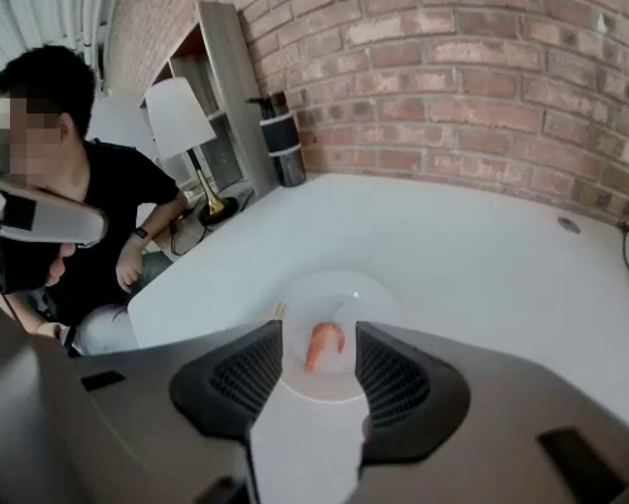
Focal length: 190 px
<question>please estimate depth for the plate at (344, 287)
[meters] Number only.</question>
<answer>0.234</answer>
<question>The shrimp at (320, 343) nearer to the lens than the point at (342, 393)? Answer yes or no.</question>
<answer>no</answer>
<question>Of the two, the point at (388, 319) and the point at (229, 234), which is closest to the camera?</question>
<answer>point at (388, 319)</answer>
<question>what is distance of the point at (352, 360) to the camera
[meters] Number only.</question>
<answer>0.176</answer>
<question>Depth estimate for the point at (345, 88), please. [meters] Number only.</question>
<answer>0.353</answer>
